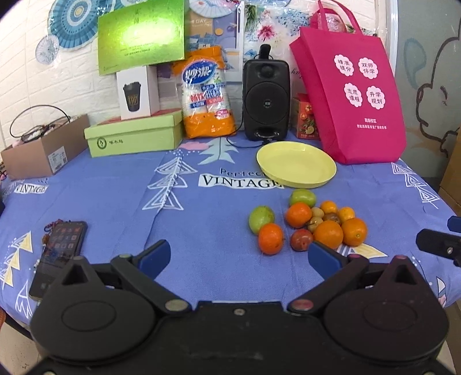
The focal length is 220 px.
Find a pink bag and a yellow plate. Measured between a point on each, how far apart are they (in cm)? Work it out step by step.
Pink bag: pixel (346, 72), depth ≈ 48.6 cm
Yellow plate: pixel (295, 164), depth ≈ 48.7 cm
Difference across the image ≈ 32.5 cm
Depth difference = 48.7 − 48.6 = 0.1 cm
Distance = √(difference across the image² + depth difference²) = √(32.5² + 0.1²) = 32.5 cm
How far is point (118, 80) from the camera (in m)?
0.475
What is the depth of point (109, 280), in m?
0.079
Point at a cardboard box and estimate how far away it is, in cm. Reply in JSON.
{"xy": [58, 153], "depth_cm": 46.8}
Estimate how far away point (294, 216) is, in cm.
31.1
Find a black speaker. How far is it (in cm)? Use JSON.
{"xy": [266, 78], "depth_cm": 50.5}
